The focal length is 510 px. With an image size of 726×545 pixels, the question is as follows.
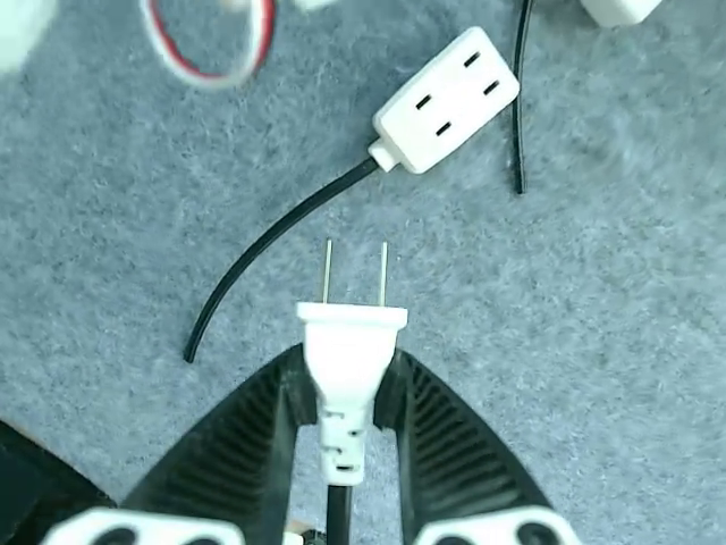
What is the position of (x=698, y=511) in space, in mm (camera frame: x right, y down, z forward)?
(168, 125, 267)

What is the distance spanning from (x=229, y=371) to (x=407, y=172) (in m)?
0.12

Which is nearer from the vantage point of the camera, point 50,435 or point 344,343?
point 344,343

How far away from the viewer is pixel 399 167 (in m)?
0.21

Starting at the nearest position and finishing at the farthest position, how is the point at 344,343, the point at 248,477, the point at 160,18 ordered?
the point at 248,477 → the point at 344,343 → the point at 160,18

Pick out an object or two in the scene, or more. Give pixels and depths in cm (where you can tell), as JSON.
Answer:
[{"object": "prongs", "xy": [327, 274]}, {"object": "two-prong plug", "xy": [346, 336], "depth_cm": 12.0}]

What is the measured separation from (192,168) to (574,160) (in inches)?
6.12

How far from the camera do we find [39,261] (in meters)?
0.22

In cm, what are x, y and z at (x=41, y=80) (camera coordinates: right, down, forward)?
(-12.8, -7.3, 19.5)

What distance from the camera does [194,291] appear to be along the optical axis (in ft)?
0.73

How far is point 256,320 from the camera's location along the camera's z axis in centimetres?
22.7

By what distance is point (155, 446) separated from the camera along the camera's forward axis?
0.24m

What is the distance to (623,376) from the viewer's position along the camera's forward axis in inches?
9.50

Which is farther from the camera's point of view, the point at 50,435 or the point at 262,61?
the point at 50,435

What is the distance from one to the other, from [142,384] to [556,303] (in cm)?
19.1

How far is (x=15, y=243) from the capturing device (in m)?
0.21

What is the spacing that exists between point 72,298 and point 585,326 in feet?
0.74

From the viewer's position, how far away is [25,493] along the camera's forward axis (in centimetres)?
23.4
